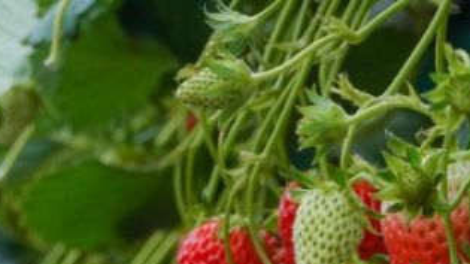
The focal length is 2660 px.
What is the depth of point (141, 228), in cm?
109.1
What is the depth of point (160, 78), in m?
1.122
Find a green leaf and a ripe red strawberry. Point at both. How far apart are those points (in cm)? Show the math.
Green leaf: pixel (87, 205), depth ~ 108.4 cm
Ripe red strawberry: pixel (431, 234), depth ~ 75.5 cm
Offset in the image plane ~ 10.6 cm
Depth offset = 108.4 - 75.5 = 32.9 cm
Straight-line distance = sqrt(offset in the image plane**2 + depth offset**2) = sqrt(10.6**2 + 32.9**2) = 34.6 cm
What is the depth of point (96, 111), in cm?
112.2
